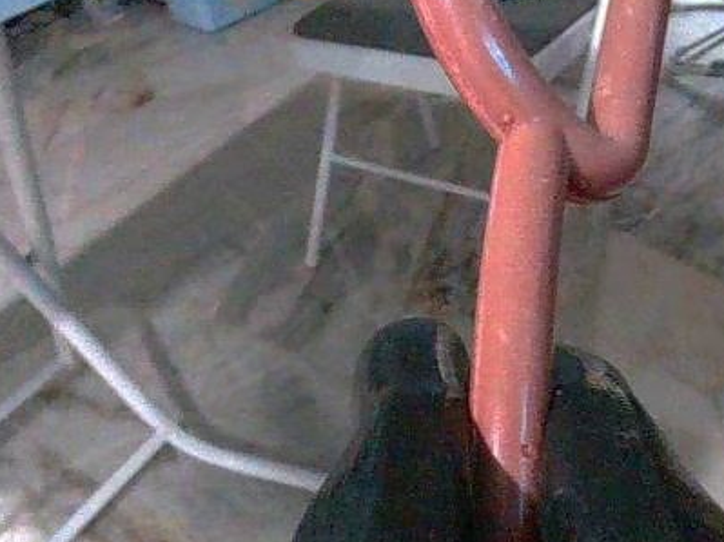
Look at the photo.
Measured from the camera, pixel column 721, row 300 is 107 cm away.
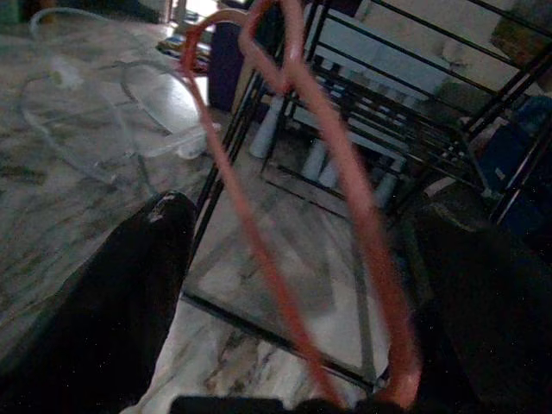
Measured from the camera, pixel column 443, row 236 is 8 cm away.
